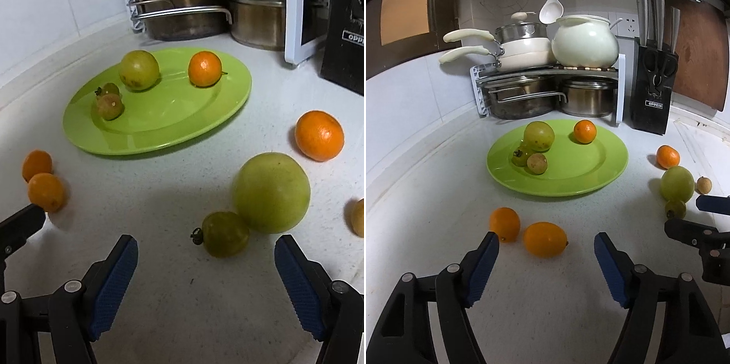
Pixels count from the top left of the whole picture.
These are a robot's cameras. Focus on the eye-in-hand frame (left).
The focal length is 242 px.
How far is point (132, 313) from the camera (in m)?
0.12
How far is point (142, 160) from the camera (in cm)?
20.4
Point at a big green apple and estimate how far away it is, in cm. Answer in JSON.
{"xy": [271, 193], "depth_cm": 12.7}
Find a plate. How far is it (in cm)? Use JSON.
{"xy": [164, 130], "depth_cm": 20.7}
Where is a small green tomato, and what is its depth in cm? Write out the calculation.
Position in the image: (225, 234)
Endpoints: (207, 252), (240, 216)
Span in the image = sqrt((240 - 207)^2 + (252 - 216)^2) = 49 px
Physical span: about 2.8 cm
Distance = focal length * physical span / span in the image = 242 * 2.8 / 49 = 13.8 cm
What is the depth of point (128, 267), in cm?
9.9
